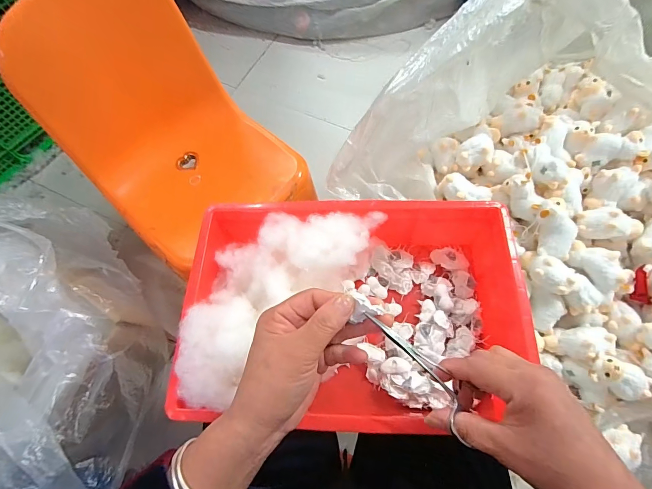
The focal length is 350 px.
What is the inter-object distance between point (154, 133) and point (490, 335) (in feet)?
2.24

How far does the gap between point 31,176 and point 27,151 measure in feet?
0.24

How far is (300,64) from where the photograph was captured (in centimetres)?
124.8

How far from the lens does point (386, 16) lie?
1.24m

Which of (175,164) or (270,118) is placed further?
(270,118)

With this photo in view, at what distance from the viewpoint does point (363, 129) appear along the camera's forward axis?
2.110ft

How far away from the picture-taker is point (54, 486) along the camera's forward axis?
46.2 cm

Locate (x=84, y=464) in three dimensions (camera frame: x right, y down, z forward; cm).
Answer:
(-37.2, 34.0, 53.7)

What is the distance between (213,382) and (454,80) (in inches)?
24.79

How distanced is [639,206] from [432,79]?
58.0 cm

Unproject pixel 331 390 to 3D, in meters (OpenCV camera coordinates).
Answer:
(0.006, 0.179, 0.426)

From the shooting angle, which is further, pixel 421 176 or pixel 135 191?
pixel 421 176

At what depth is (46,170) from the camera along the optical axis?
1059 millimetres

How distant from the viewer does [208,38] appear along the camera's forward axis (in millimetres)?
1314

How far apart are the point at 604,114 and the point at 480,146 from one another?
32.4cm

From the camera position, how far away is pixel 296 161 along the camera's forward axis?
696 millimetres

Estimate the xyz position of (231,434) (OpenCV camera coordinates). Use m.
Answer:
(-0.069, 0.139, 0.255)

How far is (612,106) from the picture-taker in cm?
81.5

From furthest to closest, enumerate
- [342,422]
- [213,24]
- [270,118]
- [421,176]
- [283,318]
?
[213,24] > [270,118] > [421,176] > [342,422] > [283,318]

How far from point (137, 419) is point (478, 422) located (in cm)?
61.8

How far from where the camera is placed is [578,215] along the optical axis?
75.8 centimetres

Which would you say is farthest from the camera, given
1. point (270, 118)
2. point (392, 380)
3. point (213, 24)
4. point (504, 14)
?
point (213, 24)

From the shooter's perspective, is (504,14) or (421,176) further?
(421,176)
